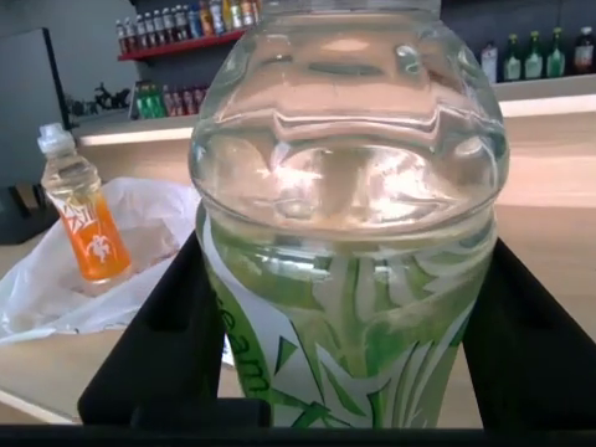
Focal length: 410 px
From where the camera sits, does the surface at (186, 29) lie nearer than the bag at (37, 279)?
No
